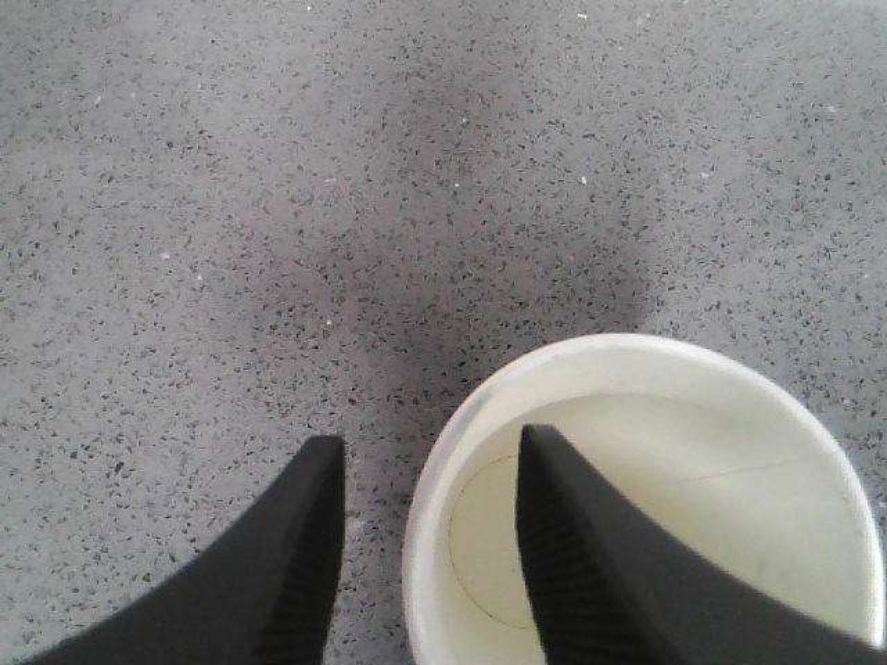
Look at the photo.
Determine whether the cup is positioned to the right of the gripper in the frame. yes
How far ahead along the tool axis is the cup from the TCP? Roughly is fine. approximately 0.03 m
